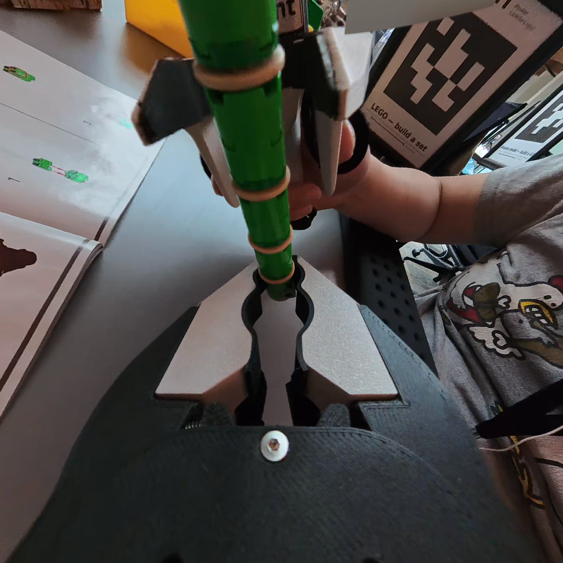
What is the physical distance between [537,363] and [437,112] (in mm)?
514

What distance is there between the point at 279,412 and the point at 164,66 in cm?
17.9

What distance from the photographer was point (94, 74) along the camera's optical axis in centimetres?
24.1

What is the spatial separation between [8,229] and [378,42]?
98.3 cm

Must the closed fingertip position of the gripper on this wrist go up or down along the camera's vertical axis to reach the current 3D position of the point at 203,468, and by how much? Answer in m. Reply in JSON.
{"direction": "down", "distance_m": 0.051}

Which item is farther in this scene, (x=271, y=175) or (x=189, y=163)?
(x=189, y=163)

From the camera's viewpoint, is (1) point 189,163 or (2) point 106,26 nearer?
(1) point 189,163

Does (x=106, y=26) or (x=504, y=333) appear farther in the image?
(x=106, y=26)

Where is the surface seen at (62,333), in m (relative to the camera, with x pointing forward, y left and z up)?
(0.126, 0.117, -0.028)

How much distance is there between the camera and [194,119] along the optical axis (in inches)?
2.95

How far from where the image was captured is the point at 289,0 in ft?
0.460

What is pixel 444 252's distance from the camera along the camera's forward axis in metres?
2.269

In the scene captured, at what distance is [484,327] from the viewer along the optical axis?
260mm

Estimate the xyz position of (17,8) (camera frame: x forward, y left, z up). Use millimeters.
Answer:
(236, 263, 272)

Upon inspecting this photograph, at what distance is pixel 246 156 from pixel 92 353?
5.37 inches

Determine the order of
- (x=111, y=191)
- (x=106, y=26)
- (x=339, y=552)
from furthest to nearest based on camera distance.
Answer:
(x=106, y=26) > (x=111, y=191) > (x=339, y=552)

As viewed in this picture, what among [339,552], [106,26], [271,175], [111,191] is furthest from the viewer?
[106,26]

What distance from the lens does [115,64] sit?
0.269m

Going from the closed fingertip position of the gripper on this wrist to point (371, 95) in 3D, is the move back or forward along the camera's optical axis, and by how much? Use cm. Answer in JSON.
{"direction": "forward", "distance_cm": 37.8}

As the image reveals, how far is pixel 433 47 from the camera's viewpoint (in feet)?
1.456

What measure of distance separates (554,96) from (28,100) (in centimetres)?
110.2

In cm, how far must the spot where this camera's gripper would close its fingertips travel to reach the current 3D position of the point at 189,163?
17.1

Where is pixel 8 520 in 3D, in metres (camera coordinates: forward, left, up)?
(0.090, 0.104, -0.091)

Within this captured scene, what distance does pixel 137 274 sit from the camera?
6.35 inches

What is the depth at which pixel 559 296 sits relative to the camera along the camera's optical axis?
0.724 ft

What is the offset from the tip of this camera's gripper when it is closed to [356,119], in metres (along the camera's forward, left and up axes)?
(0.034, -0.060, 0.113)

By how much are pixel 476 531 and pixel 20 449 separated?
0.158 metres
